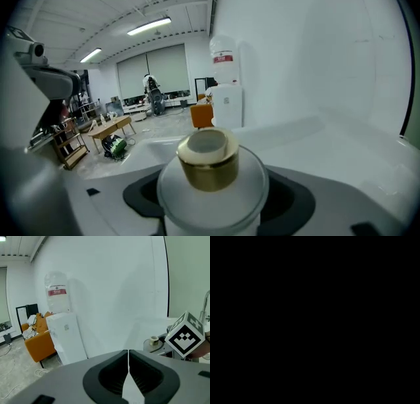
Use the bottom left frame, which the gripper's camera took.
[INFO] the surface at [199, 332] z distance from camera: 83 millimetres.
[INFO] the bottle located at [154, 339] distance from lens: 208 millimetres.
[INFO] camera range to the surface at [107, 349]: 925 millimetres.
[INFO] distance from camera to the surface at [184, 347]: 109 millimetres.
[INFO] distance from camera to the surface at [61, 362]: 1139 millimetres.
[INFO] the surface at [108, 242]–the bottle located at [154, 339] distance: 861 millimetres.
